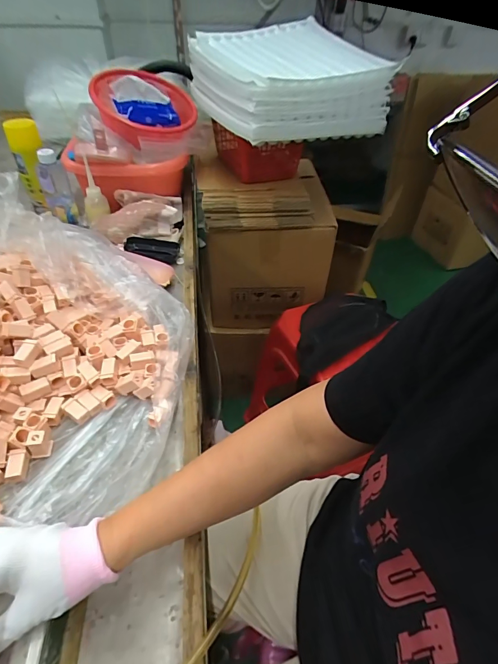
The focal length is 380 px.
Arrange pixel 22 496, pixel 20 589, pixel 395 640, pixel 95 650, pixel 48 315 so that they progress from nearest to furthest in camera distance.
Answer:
pixel 395 640, pixel 20 589, pixel 95 650, pixel 22 496, pixel 48 315

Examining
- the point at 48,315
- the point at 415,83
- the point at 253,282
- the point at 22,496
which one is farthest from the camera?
the point at 415,83

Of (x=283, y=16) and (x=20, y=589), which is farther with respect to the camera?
(x=283, y=16)

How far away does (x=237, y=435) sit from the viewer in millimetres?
392

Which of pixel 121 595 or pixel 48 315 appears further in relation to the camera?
pixel 48 315

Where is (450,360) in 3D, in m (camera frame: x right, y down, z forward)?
(0.133, 0.019, 0.250)

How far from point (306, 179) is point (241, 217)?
36.0 cm

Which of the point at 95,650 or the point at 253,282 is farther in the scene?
the point at 253,282

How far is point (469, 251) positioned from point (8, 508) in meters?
2.017

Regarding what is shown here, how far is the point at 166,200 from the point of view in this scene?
33.18 inches

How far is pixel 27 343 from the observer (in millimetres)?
519

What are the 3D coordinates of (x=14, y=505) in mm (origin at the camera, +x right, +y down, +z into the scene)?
(-271, 201, 437)

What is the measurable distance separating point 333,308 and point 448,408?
0.621 m

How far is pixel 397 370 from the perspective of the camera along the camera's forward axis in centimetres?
30.0

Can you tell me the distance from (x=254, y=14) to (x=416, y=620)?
1874 mm

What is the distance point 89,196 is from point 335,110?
53.2 cm

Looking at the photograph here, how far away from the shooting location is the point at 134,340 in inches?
22.68

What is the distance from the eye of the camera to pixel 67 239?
656 mm

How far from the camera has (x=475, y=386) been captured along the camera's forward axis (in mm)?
235

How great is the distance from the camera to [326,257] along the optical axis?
0.953 meters

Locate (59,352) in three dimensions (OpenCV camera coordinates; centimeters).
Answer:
(-27.0, 2.9, 54.0)

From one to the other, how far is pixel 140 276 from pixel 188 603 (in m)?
0.481

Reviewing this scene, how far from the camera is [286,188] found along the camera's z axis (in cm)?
88.2
